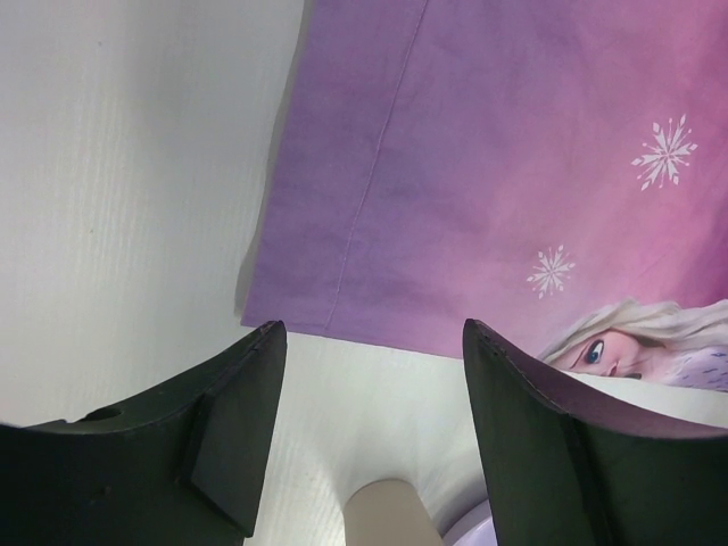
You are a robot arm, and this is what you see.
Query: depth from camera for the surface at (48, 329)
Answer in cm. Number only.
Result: 23.5
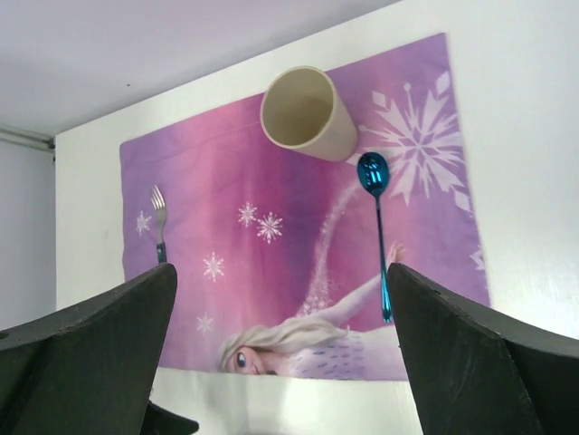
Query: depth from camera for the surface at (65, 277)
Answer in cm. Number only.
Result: 72.7
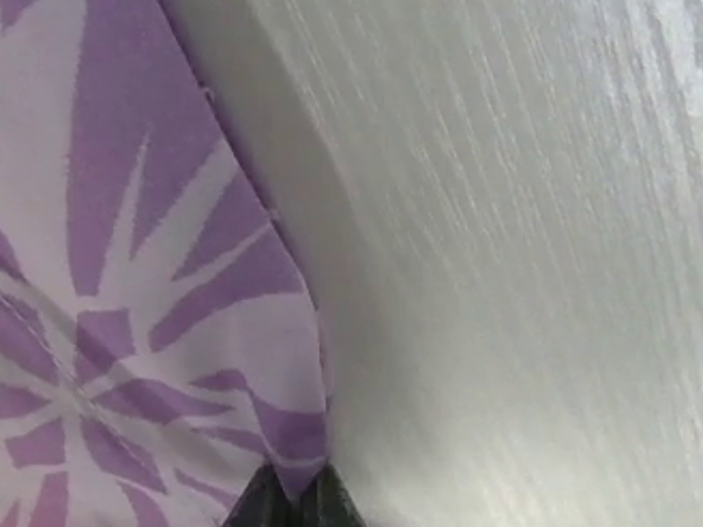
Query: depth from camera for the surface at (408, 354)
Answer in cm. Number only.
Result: 12.7
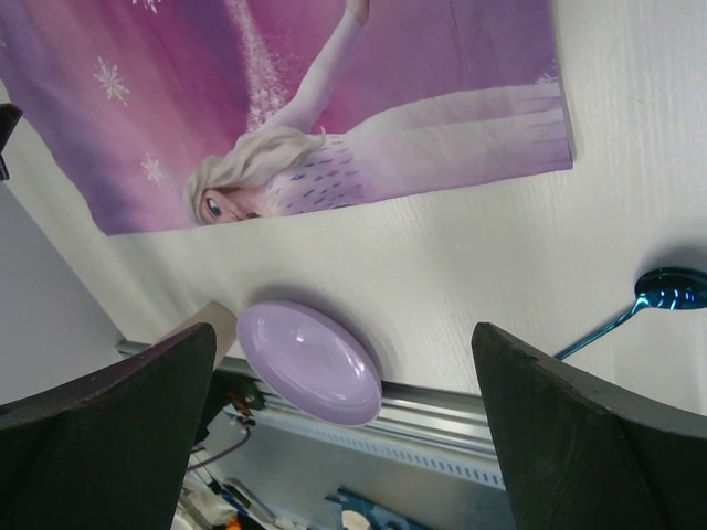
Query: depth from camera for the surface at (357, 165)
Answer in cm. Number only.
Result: 33.3
